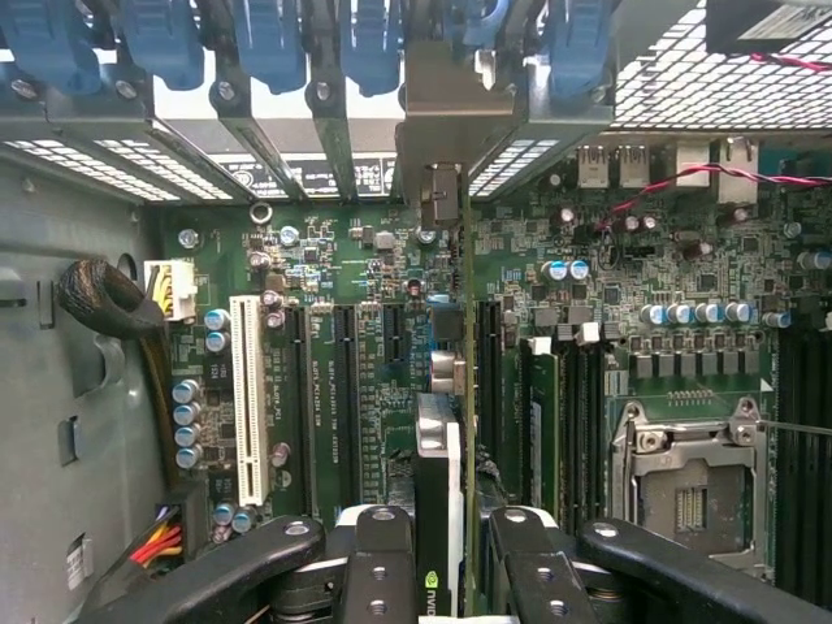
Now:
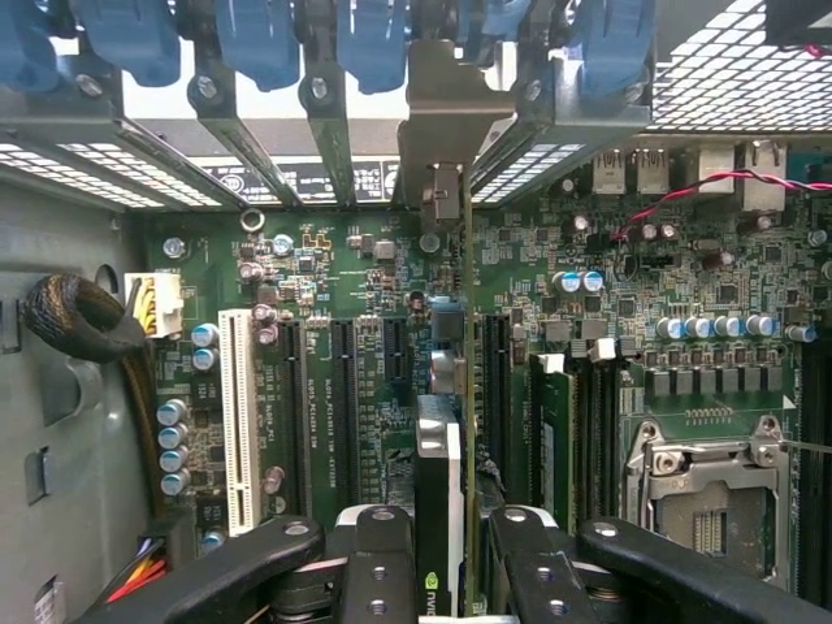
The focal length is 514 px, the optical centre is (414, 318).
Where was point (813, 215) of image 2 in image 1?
[788, 208]
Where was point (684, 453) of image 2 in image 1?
[666, 432]
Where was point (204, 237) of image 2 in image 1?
[216, 229]
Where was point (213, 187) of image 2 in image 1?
[227, 181]
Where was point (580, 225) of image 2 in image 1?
[566, 217]
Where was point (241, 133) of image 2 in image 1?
[254, 131]
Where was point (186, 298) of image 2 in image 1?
[199, 285]
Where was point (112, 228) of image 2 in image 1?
[132, 219]
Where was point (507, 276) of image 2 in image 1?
[499, 265]
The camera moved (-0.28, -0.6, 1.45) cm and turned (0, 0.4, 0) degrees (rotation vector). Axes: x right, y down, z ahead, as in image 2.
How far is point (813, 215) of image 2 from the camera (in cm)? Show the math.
Same point in image 1: (788, 208)
Lens distortion: small
With the camera's turn undone = (788, 208) rotated by (0, -0.4, 0) degrees = (783, 209)
Parallax in x = 783 - 813 = -30 px
Pixels from centre = 783 - 414 = 369 px
Depth = (focal length * move right - pixels from centre * move ahead) / parallax = (514 * (-0.28) - 369 * 1.45) / (-30) = (-143.92 - 535.05) / (-30) = -678.97 / (-30) = 22.6 cm
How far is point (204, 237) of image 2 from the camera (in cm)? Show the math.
Same point in image 1: (216, 229)
Lens distortion: small
With the camera's turn undone = (216, 229) rotated by (0, -0.4, 0) degrees = (212, 229)
Parallax in x = 212 - 204 = 8 px, too small to triangulate
Estimated depth ~ 20.0 cm
